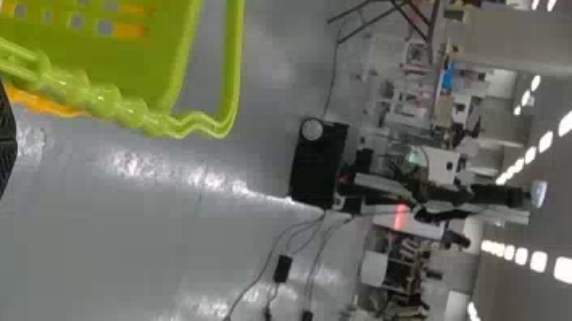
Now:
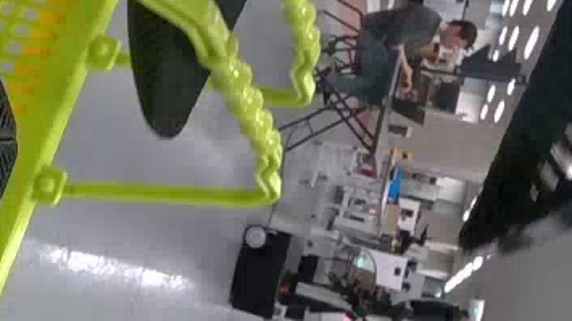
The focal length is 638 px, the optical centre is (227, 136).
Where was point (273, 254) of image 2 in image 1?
[330, 145]
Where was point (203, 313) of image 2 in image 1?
[266, 205]
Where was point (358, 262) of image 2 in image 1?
[410, 158]
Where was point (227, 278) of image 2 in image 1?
[286, 171]
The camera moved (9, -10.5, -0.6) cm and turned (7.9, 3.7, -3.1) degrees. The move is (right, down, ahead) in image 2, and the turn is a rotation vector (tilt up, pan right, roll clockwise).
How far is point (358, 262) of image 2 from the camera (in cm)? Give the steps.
Match in image 1: (410, 158)
Lens distortion: small
With the camera's turn undone = (410, 158) rotated by (-7.9, -3.7, 3.1) degrees = (365, 255)
Shift in x = 365 - 358 = 7 px, too small to triangulate
Estimated depth ≈ 861.8 cm
